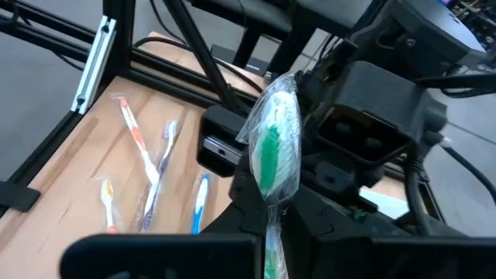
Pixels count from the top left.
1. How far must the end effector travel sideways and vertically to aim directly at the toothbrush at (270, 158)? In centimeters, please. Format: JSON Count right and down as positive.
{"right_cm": -0.3, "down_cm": -2.1}
